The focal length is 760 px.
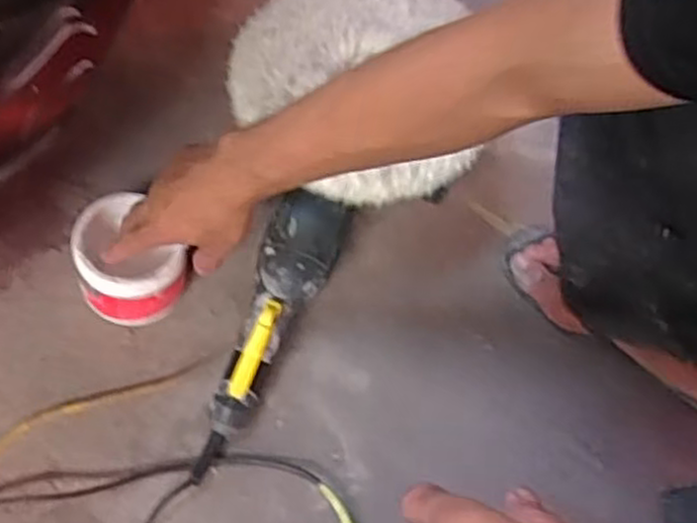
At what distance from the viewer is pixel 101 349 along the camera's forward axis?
716 millimetres

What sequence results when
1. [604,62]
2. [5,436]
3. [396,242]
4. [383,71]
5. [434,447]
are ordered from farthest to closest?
[396,242]
[434,447]
[5,436]
[383,71]
[604,62]

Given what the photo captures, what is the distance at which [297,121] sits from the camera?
0.54m

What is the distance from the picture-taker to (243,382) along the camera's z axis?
2.260 feet

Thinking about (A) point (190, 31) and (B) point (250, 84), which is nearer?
(B) point (250, 84)

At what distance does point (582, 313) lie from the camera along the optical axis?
2.484 feet

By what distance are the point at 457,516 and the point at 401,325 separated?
1.517 ft

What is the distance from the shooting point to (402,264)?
2.750 feet

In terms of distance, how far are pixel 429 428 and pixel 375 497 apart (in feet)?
0.28

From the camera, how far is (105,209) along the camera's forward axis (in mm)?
720

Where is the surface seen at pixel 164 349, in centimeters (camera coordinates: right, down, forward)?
(-17.9, 8.6, 73.4)

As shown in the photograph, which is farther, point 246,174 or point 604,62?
point 246,174

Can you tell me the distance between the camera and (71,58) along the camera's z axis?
0.56 meters

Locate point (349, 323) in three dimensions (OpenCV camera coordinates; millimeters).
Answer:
(0, 63, 784)

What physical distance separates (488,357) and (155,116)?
466mm

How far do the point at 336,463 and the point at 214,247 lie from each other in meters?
0.23

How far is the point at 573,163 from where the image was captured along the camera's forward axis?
0.68m

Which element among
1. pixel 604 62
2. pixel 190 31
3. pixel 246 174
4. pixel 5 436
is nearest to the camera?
pixel 604 62

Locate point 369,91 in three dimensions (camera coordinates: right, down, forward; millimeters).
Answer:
(13, -111, 496)

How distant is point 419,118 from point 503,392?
38.8 centimetres

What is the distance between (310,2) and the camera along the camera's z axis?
72.9cm

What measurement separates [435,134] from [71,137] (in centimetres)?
50.9
